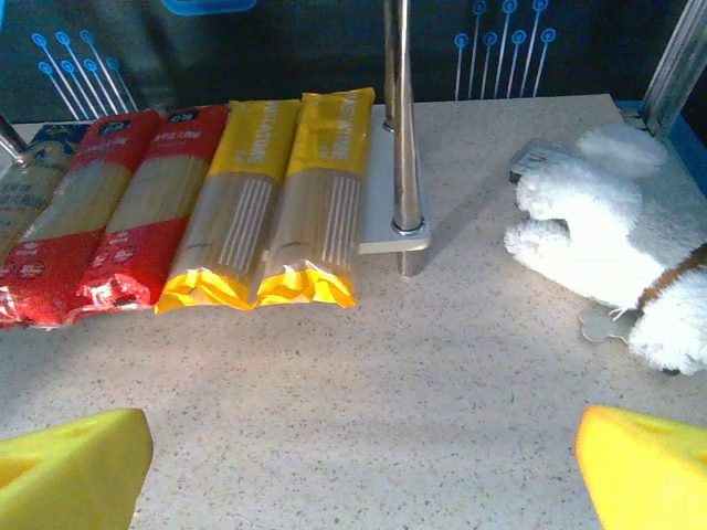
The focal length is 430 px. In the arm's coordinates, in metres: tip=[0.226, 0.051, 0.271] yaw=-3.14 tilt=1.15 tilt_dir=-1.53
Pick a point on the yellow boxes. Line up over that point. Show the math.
Yellow boxes: at (320, 194)
Where the gripper would land: below the image
Gap right in the image ≈ -0.050 m
Gap up in the image ≈ 0.271 m
Image right, in the arm's axes = (cos(yaw), sin(yaw)) = (cos(-3.14), sin(-3.14)) = (-1.000, -0.002)
Image up, in the arm's axes = (-sin(yaw), cos(yaw)) = (0.002, -1.000)
Move = gap right × image right + gap up × image up = -0.050 × (-1.000, -0.002) + 0.271 × (0.002, -1.000) = (0.051, -0.271) m
Target = tip + move = (0.226, 0.051) + (0.051, -0.271) = (0.277, -0.220) m
Length of the move = √(0.051² + (-0.271)²) = 0.276 m
Lined up already (within 0.02 m)? 0.276 ≥ 0.02, so no
